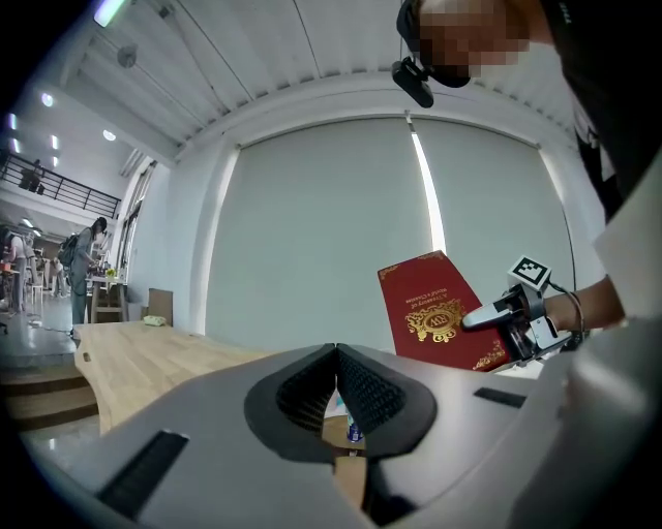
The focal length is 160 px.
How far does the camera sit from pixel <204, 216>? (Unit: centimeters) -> 106.3 cm
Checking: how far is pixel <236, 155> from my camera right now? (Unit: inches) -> 51.1 in
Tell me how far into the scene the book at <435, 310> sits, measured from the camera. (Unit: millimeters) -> 262 mm
